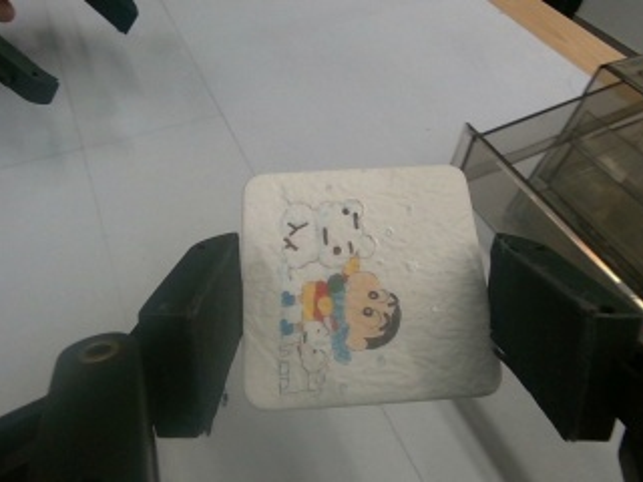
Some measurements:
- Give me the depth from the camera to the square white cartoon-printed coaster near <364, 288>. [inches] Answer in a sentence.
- The square white cartoon-printed coaster near <364, 288> has a depth from the camera of 3.5 inches.
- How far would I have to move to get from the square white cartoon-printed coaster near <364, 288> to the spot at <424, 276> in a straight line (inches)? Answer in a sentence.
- Taking depth into account, the square white cartoon-printed coaster near <364, 288> and the spot at <424, 276> are 0.5 inches apart.
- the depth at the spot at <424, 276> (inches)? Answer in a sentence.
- Looking through the camera, the spot at <424, 276> is about 3.5 inches away.
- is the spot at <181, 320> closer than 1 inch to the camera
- no
